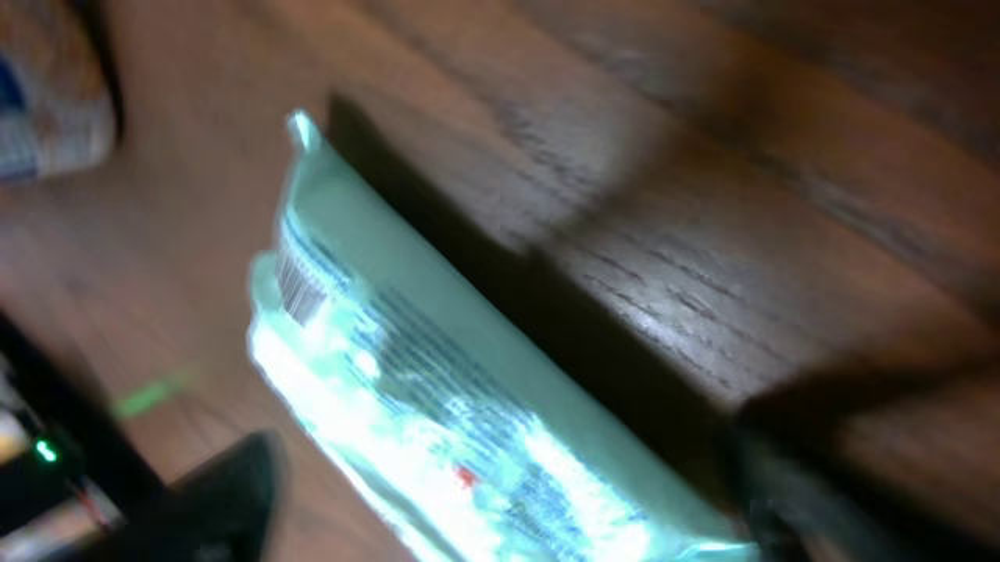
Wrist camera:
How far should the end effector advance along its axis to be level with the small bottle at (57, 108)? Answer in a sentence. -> In the gripper's forward direction, the gap from the tips to the small bottle at (57, 108) measures 3.9 in.
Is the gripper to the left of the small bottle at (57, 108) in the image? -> No.
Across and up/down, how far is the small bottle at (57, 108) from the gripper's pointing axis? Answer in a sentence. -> The sideways and vertical offset from the gripper's axis to the small bottle at (57, 108) is 5.6 in left and 2.1 in up.
